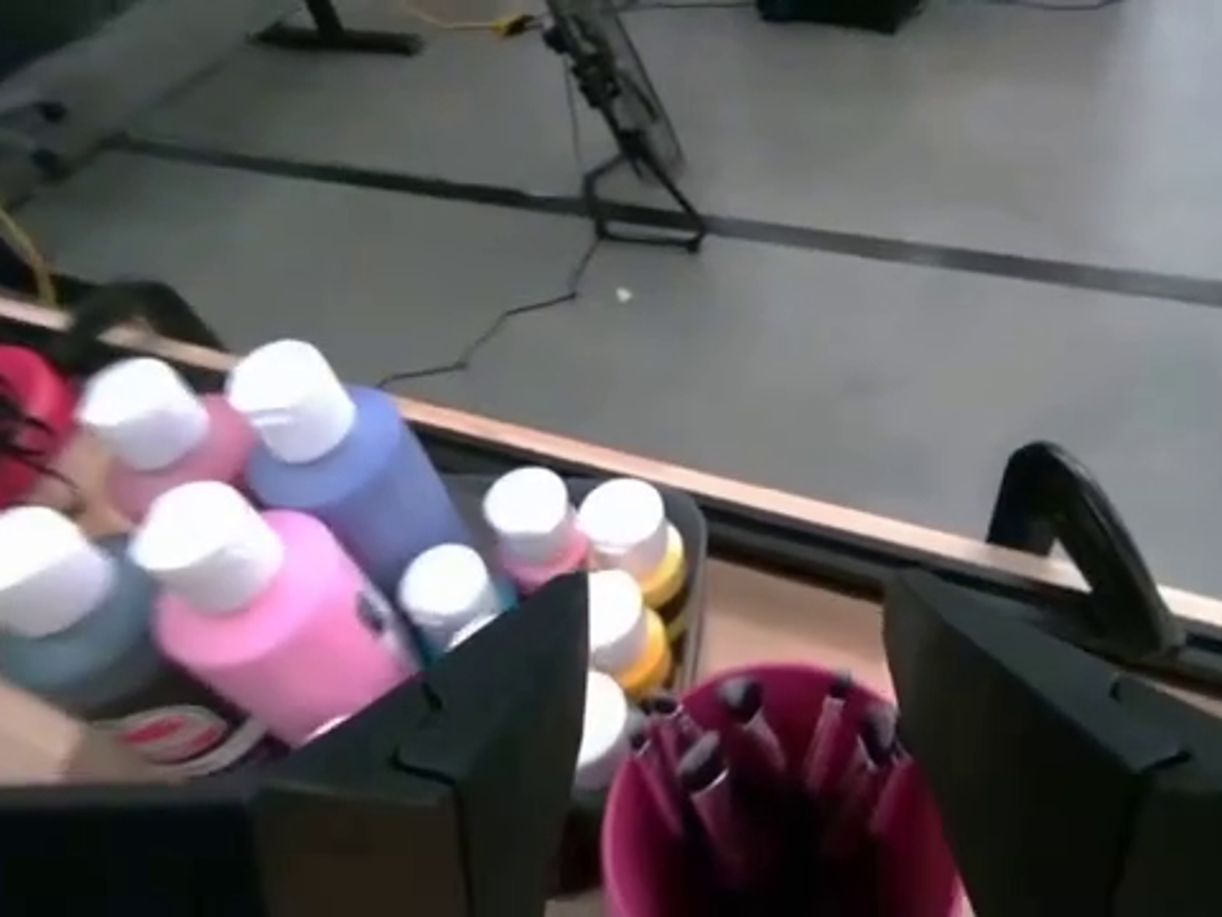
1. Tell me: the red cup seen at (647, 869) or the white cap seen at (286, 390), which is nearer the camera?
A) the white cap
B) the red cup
B
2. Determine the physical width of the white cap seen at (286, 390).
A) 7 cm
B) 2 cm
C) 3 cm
C
